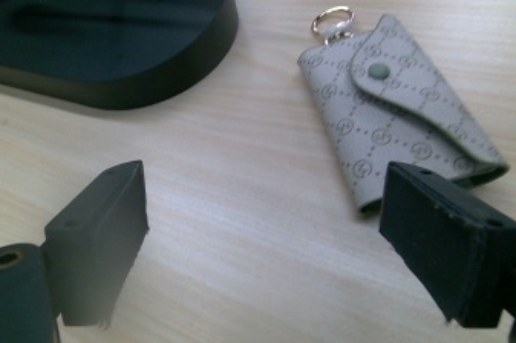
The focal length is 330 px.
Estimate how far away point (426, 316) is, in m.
0.135
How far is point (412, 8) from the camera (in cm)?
22.6
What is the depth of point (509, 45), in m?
0.195
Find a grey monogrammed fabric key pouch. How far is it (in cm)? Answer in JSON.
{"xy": [397, 117], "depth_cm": 15.9}
